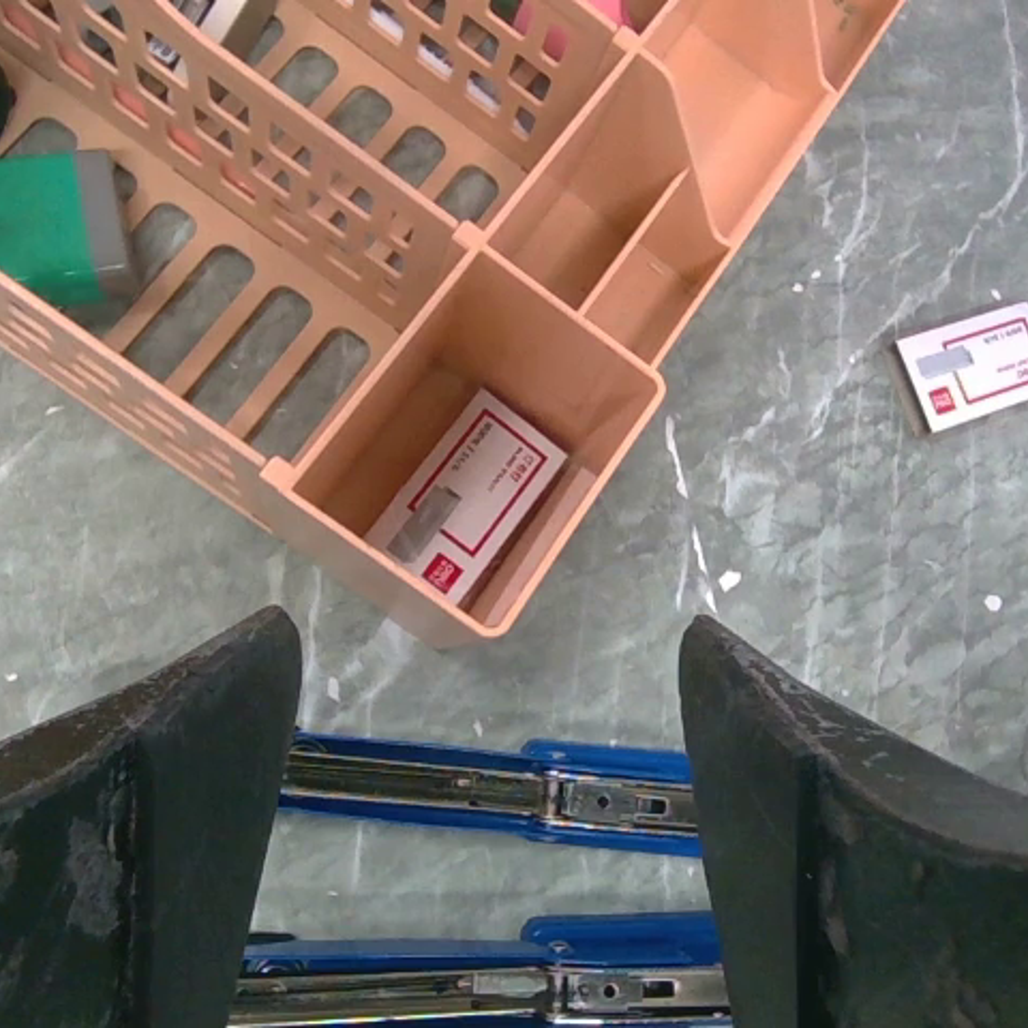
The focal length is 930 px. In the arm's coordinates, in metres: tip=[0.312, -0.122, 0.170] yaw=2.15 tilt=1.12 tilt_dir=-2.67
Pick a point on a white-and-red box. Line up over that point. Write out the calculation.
White-and-red box: pixel (461, 508)
Where the gripper would land: (392, 678)
Gap right in the image ≈ 0.019 m
Gap up in the image ≈ 0.055 m
Image right, in the arm's axes = (cos(yaw), sin(yaw)) = (cos(2.15), sin(2.15)) = (-0.547, 0.837)
Image up, in the arm's axes = (-sin(yaw), cos(yaw)) = (-0.837, -0.547)
Move = gap right * image right + gap up * image up = 0.019 * (-0.547, 0.837) + 0.055 * (-0.837, -0.547) = (-0.056, -0.014) m
New position = tip + move = (0.312, -0.122) + (-0.056, -0.014) = (0.256, -0.136) m
Distance to move = sqrt((-0.056)^2 + (-0.014)^2) = 0.058 m
Lined up before moving (within 0.02 m)? 0.058 >= 0.02, so no
